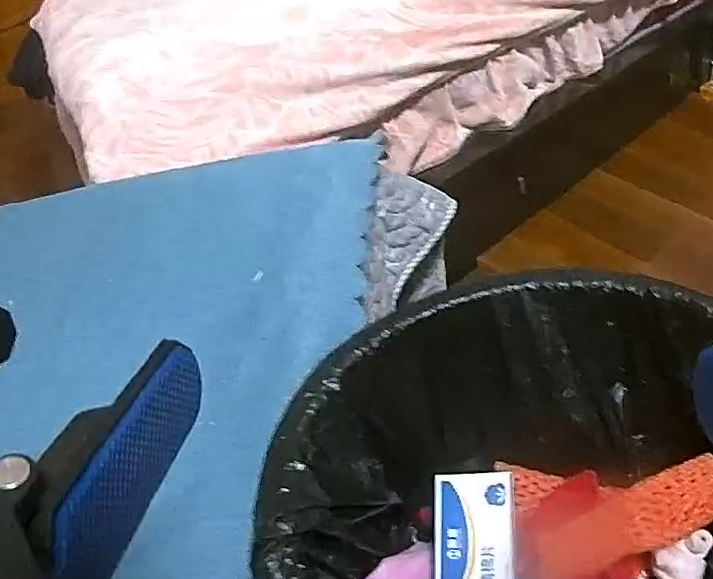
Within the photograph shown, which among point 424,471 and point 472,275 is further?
point 472,275

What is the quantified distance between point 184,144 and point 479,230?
0.595 metres

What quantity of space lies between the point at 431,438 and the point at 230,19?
2.719ft

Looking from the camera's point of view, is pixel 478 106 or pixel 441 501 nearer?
pixel 441 501

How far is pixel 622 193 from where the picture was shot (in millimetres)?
1229

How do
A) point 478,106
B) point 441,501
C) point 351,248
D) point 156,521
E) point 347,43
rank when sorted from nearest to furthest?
1. point 156,521
2. point 441,501
3. point 351,248
4. point 347,43
5. point 478,106

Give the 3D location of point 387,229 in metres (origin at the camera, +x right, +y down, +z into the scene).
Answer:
(0.036, -0.069, 0.690)

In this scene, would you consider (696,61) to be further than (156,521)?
Yes

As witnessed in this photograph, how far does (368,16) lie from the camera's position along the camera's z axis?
3.014 feet

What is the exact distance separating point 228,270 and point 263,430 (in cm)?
18.2

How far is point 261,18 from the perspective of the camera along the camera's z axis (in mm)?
959

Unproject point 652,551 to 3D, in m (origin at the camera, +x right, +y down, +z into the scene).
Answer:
(0.177, 0.176, 0.325)

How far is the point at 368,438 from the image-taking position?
0.397 meters

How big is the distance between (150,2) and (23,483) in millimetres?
1437

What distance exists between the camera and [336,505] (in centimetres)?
34.0

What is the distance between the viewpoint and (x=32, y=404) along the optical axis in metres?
0.466

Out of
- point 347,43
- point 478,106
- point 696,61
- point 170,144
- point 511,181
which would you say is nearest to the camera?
point 170,144

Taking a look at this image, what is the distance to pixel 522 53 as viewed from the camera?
1024mm

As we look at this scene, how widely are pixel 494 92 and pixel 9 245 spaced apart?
835 millimetres

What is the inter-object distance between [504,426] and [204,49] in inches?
29.12

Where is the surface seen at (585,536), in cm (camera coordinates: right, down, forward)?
(13.5, 16.1, 33.9)

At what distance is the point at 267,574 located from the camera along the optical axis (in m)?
0.287

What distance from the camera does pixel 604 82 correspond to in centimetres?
114.3
